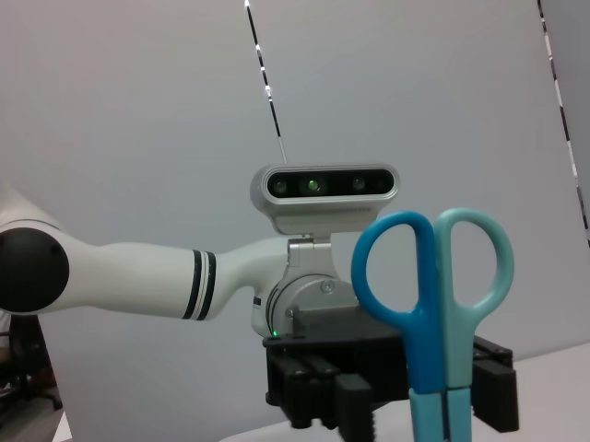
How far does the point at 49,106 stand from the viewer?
77.6cm

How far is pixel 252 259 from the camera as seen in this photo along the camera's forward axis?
42.6cm

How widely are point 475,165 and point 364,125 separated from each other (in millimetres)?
168

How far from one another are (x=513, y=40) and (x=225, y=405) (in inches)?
26.10

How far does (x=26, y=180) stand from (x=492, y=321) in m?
0.691

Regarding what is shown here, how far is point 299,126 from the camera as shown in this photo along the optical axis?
2.602 ft

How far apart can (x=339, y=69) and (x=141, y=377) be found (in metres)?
0.522

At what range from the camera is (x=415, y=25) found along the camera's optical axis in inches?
30.92

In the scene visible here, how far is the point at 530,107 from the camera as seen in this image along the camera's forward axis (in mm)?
796

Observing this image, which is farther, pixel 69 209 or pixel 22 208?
pixel 69 209

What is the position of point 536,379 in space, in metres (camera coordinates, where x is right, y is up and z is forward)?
(0.309, -0.207, 0.740)

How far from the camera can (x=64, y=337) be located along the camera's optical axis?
800mm

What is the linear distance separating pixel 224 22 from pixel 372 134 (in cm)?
25.9

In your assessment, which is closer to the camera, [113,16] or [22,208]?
[22,208]

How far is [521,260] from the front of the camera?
0.812 meters

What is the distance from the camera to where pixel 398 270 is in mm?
811

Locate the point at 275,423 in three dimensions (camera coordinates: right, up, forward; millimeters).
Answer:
(-38, -292, 815)

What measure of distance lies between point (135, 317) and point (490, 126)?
1.882ft

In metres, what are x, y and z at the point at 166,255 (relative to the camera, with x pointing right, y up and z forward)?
(-0.102, -0.025, 0.422)

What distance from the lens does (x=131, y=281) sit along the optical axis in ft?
1.327

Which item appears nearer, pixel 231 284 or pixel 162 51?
pixel 231 284
